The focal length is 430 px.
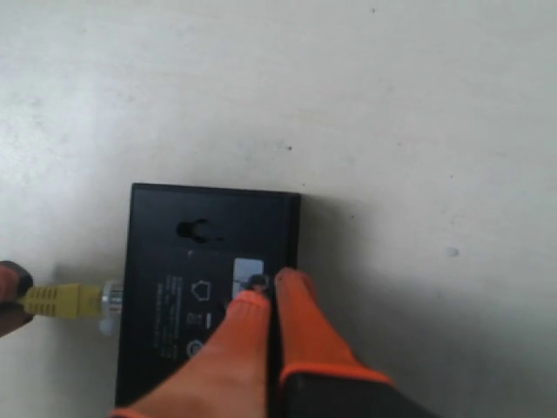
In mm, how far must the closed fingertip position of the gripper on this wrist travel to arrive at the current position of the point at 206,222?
31

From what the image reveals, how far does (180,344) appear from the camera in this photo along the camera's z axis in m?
0.125

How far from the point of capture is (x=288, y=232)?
0.121 m

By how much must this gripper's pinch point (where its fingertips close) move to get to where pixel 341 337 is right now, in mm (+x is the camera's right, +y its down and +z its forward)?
(22, 17, 23)

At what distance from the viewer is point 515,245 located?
13.2cm

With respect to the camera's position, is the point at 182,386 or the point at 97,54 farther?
the point at 97,54

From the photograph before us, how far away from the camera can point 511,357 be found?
5.20 inches

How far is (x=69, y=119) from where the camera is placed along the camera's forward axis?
0.171 meters

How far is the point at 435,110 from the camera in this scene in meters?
0.138

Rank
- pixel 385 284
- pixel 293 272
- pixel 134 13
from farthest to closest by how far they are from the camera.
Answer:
1. pixel 134 13
2. pixel 385 284
3. pixel 293 272

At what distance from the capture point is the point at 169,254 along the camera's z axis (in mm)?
127

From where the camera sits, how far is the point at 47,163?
174 mm

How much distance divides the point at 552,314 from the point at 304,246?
77 mm

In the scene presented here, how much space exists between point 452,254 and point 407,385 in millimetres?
44

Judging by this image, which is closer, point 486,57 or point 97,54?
point 486,57

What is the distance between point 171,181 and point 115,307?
48 mm

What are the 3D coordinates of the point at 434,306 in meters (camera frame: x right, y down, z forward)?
(0.050, 0.037, 0.137)

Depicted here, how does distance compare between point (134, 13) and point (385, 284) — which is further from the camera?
point (134, 13)

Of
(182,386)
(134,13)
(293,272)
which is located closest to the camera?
(182,386)

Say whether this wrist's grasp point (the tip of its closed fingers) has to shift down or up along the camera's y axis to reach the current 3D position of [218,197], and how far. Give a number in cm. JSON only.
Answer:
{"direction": "up", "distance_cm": 3.0}

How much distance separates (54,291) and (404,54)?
142 mm

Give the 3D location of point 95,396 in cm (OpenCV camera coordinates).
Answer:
(-7.0, 7.9, 16.7)

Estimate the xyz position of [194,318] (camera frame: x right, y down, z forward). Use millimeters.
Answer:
(-24, 37, 124)

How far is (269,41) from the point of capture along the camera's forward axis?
152 millimetres

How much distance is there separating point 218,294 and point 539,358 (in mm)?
98

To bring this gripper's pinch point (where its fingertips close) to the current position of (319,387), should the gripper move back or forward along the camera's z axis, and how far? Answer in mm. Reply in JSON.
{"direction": "back", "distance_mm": 53}

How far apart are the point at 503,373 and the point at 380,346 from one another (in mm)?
37
